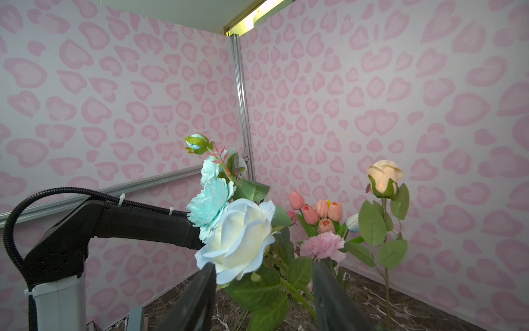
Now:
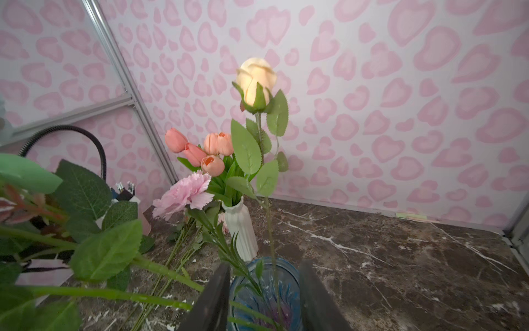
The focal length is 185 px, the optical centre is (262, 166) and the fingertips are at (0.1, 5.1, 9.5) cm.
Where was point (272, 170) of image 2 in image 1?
[399, 247]
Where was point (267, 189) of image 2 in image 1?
[390, 262]
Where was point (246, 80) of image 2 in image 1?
[378, 174]
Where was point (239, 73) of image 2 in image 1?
[370, 168]
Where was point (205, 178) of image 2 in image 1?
[339, 239]
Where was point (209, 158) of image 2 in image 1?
[326, 221]
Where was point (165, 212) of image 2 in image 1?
[312, 256]
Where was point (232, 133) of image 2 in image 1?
[360, 208]
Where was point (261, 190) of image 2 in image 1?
[383, 261]
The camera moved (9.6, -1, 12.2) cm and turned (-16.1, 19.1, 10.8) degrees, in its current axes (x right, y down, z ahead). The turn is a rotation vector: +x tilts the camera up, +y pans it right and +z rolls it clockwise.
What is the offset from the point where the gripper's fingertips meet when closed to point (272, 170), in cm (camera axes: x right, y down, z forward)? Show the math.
Match in image 1: (399, 247)
Lens distortion: small
With the camera's turn undone = (399, 247) rotated by (16.1, -19.1, -10.8) degrees = (321, 167)
Disparity in x = 321 − 272 = 49 px
Pixels from centre = 321 − 262 = 59 px
Depth = (focal length × move right − pixels from centre × move ahead) ÷ disparity = (185 × 9.6 − 59 × 12.2) ÷ 49 = (1776 − 719.8) ÷ 49 = 1056.2 ÷ 49 = 21.6 cm
Right of the camera = (x − centre x) × depth ÷ focal length = (272 − 262) × 21.6 ÷ 185 = 1.2 cm
Down from the camera = (y − centre y) × depth ÷ focal length = (170 − 166) × 21.6 ÷ 185 = 0.5 cm
Offset = (right, down, depth) − fingertips = (1.2, 0.5, 21.6) − (0.1, 5.1, 9.5) = (1.1, -4.6, 12.1) cm
Between the fingers? no
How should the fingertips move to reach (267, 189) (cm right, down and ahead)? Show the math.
Match in image 1: (390, 262)
Lens distortion: small
With the camera's turn undone = (390, 262) rotated by (16.1, -19.1, -10.8) degrees = (315, 180)
Disparity in x = 315 − 267 = 48 px
Pixels from centre = 315 − 262 = 53 px
Depth = (focal length × move right − pixels from centre × move ahead) ÷ disparity = (185 × 9.6 − 53 × 12.2) ÷ 48 = (1776 − 646.6) ÷ 48 = 1129.4 ÷ 48 = 23.5 cm
Right of the camera ≈ 0.7 cm
Down from the camera ≈ 2.7 cm
Offset = (right, down, depth) − fingertips = (0.7, 2.7, 23.5) − (0.1, 5.1, 9.5) = (0.6, -2.4, 14.0) cm
Between the fingers? no
